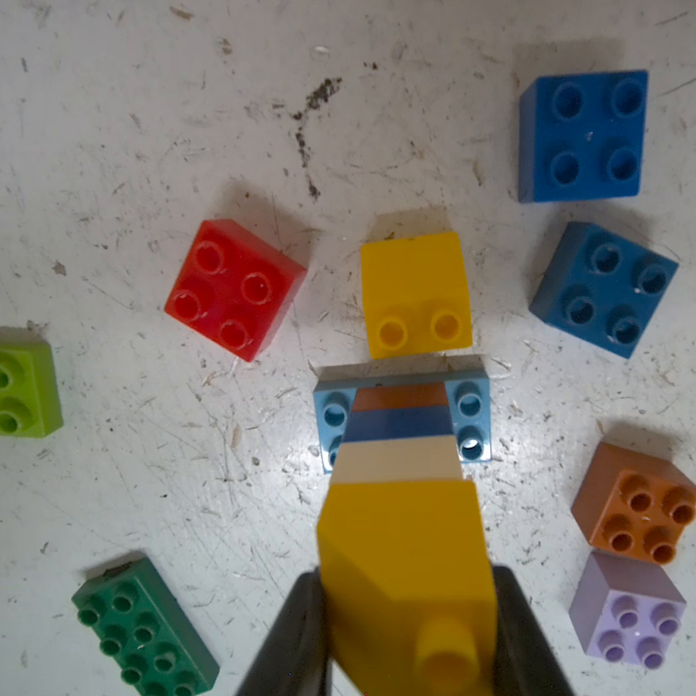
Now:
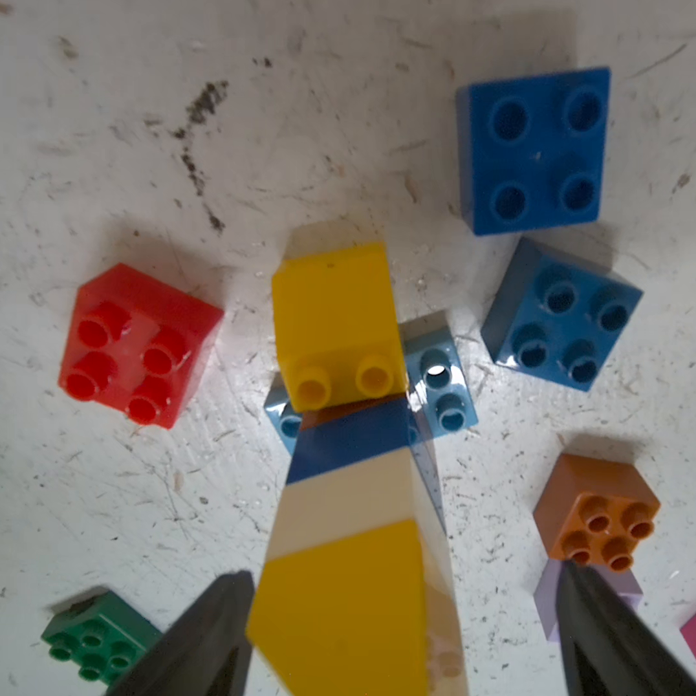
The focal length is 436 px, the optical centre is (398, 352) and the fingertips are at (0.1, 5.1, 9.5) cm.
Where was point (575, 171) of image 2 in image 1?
[621, 146]
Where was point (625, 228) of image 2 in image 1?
[659, 221]
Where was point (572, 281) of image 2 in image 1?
[616, 244]
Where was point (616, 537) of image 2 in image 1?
[657, 527]
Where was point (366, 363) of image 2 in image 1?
[440, 312]
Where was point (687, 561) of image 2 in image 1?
out of view
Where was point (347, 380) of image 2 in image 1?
[422, 327]
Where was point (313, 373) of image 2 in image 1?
[393, 318]
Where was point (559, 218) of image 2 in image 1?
[606, 189]
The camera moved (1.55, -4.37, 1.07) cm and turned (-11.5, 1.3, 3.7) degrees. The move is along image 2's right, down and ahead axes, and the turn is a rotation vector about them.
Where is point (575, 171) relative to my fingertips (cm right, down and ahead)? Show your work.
In image 1: (621, 146)
Lens distortion: small
Corrected for the turn = (621, 146) rotated by (11.5, -1.3, -3.7) degrees = (619, 13)
Disparity in y = 13 - 171 = -158 px
Pixels from centre = 13 - 352 = -339 px
Depth = (focal length * move down - pixels from centre * move ahead) / disparity = (436 * (-4.37) - (-339) * 1.07) / (-158) = (-1905.32 - (-362.73)) / (-158) = -1542.59 / (-158) = 9.8 cm
Right of the camera: about 4.0 cm
Down from the camera: about -3.8 cm
Offset = (right, down, depth) - fingertips = (4.0, -3.8, 9.8) - (0.1, 5.1, 9.5) = (3.9, -8.9, 0.3) cm
Would closing now pinch that exact spot? no
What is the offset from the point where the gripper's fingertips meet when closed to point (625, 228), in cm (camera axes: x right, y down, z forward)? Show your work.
In image 1: (659, 221)
Lens distortion: small
Corrected for the turn = (659, 221) rotated by (11.5, -1.3, -3.7) degrees = (656, 102)
Disparity in y = 102 - 228 = -126 px
Pixels from centre = 102 - 352 = -250 px
Depth = (focal length * move down - pixels from centre * move ahead) / disparity = (436 * (-4.37) - (-250) * 1.07) / (-126) = (-1905.32 - (-267.5)) / (-126) = -1637.82 / (-126) = 13.0 cm
Right of the camera: about 6.7 cm
Down from the camera: about -3.5 cm
Offset = (right, down, depth) - fingertips = (6.7, -3.5, 13.0) - (0.1, 5.1, 9.5) = (6.6, -8.6, 3.5) cm
Would closing now pinch that exact spot? no
